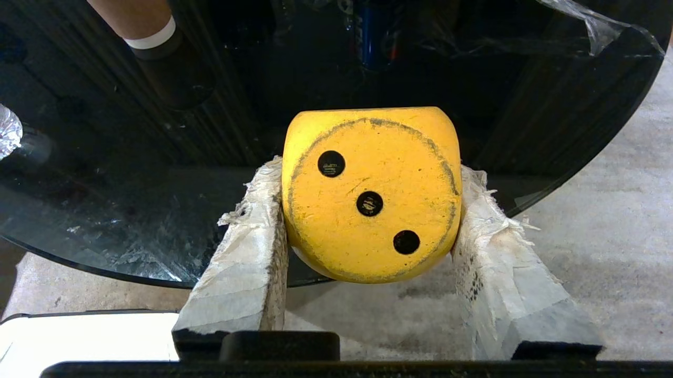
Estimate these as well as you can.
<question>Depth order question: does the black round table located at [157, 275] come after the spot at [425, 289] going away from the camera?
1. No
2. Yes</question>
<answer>1.</answer>
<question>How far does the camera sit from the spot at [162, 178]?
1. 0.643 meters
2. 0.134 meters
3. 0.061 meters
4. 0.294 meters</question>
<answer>4.</answer>
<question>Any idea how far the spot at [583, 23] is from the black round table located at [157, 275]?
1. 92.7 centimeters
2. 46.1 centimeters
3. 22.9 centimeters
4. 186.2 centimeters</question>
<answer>2.</answer>
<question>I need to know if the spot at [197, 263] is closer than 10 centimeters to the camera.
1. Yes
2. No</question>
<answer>2.</answer>
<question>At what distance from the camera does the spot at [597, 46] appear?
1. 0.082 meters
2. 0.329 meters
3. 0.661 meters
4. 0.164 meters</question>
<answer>2.</answer>
